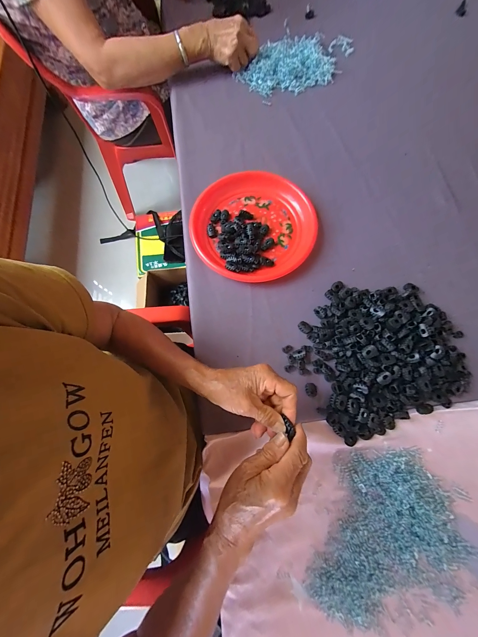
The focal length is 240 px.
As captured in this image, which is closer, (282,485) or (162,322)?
(282,485)

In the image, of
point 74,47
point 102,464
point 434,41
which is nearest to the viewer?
point 102,464

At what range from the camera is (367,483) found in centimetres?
35.2

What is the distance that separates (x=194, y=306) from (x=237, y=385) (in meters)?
0.205

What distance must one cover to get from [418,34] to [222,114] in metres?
0.547

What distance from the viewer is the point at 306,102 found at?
0.581m

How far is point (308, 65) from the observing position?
0.573 m

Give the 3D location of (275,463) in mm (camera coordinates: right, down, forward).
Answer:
(37, 149, 247)

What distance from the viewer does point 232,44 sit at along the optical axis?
1.762 feet

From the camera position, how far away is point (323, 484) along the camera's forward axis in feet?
1.186

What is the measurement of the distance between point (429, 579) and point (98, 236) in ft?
4.668

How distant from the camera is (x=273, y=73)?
56.9 cm

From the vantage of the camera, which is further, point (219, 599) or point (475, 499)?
point (475, 499)

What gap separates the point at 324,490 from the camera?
36.0 cm

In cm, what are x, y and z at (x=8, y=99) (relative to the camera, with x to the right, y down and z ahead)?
(-77.1, -72.8, 80.1)

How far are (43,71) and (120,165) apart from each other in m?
0.306

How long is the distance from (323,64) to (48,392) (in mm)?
824

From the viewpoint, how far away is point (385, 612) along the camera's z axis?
32.2 cm

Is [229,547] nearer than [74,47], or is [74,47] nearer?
[229,547]

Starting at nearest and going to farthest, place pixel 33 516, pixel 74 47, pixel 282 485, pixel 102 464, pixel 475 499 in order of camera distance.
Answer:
pixel 33 516
pixel 102 464
pixel 282 485
pixel 475 499
pixel 74 47

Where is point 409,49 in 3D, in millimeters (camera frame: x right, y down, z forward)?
(424, -670, 636)

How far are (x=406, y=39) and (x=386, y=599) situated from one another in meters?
1.142

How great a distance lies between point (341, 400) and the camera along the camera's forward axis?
14.69 inches
